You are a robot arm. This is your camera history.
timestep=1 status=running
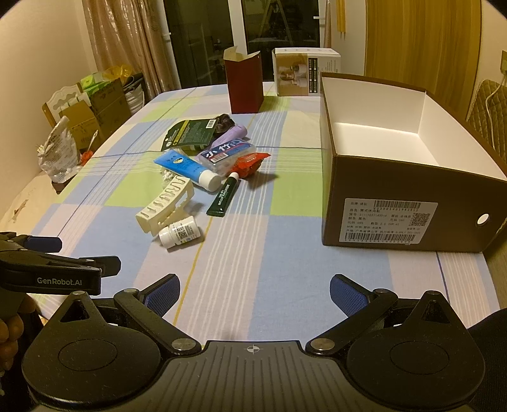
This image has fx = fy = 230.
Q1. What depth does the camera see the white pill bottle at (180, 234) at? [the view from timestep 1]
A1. Somewhere near 27.3 centimetres.

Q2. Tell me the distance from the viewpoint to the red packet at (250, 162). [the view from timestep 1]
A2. Looks like 33.2 centimetres.

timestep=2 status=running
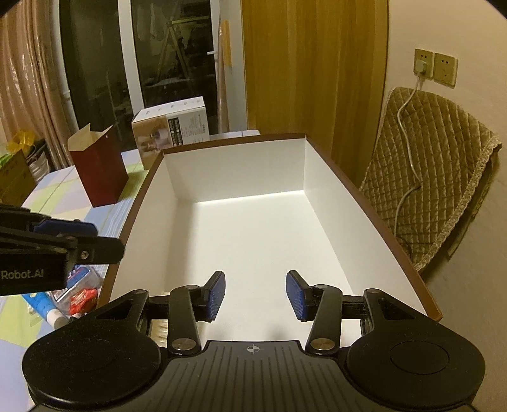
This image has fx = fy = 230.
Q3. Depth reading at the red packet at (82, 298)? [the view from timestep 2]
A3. That's 23.8 centimetres.

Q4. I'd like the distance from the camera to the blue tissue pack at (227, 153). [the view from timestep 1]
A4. The camera is 37.1 centimetres from the blue tissue pack at (227, 153).

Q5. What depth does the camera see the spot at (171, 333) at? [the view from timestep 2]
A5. Approximately 6.1 centimetres.

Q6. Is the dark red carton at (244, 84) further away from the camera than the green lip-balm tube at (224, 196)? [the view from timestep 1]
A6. yes

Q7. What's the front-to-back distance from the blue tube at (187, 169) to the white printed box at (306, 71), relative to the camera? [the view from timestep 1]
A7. Close to 19.7 centimetres.

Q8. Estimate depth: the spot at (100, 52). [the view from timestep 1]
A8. Roughly 128.6 centimetres.

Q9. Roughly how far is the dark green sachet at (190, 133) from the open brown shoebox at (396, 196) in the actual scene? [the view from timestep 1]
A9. Around 39.4 centimetres.

